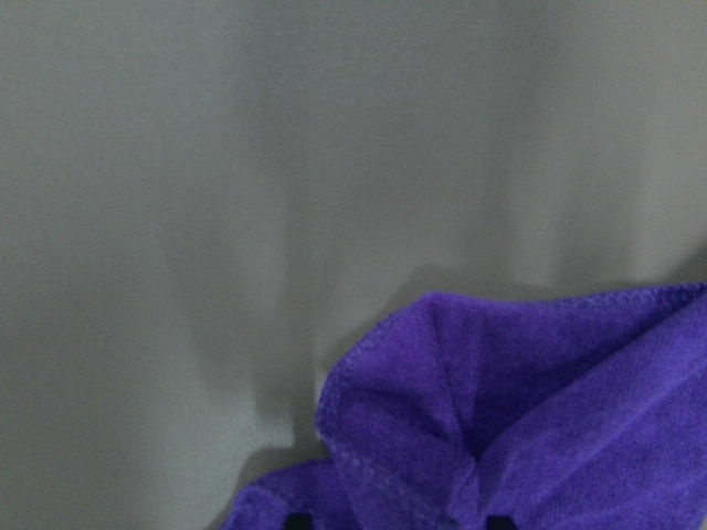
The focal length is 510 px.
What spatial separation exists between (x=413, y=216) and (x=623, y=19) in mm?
85

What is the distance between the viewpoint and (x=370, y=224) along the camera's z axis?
15.9cm

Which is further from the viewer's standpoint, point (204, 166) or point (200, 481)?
point (200, 481)

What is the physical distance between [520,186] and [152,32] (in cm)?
11.8

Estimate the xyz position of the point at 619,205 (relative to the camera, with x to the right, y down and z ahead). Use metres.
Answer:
(0.084, -0.018, 0.162)

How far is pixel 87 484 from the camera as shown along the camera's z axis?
172 millimetres

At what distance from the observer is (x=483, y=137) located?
6.14 inches

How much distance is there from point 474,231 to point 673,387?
0.273 ft

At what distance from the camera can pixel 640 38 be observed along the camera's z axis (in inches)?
6.00

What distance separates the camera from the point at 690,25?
152mm

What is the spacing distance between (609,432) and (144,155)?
0.168m

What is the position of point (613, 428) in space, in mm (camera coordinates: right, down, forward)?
(83, 53, 164)

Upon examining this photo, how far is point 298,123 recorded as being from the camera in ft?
0.499

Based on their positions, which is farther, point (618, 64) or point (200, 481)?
point (200, 481)

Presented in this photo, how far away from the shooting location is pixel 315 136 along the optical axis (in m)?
0.153

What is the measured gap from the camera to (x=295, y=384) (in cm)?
16.9

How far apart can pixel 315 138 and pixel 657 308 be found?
125mm

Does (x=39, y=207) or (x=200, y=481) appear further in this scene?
(x=200, y=481)

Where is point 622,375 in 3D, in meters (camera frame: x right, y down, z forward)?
(0.086, 0.036, 0.164)

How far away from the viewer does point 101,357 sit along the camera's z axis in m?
0.163

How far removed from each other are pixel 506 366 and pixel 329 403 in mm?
59
